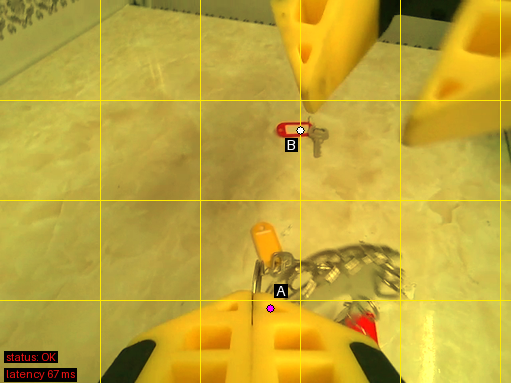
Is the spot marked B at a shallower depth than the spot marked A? nope
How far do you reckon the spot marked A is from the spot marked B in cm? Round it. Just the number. 34
